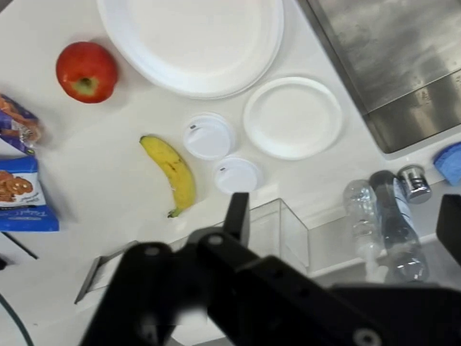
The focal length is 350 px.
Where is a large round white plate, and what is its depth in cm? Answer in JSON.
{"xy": [191, 43], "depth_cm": 46.4}
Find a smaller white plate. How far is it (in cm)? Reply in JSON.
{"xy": [293, 117], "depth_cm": 53.8}
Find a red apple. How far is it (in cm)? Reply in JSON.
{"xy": [87, 72], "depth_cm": 43.1}
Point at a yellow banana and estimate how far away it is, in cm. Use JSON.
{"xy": [172, 173], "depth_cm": 58.9}
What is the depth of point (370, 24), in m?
1.075
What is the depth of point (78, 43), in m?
0.450
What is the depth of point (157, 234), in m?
0.733
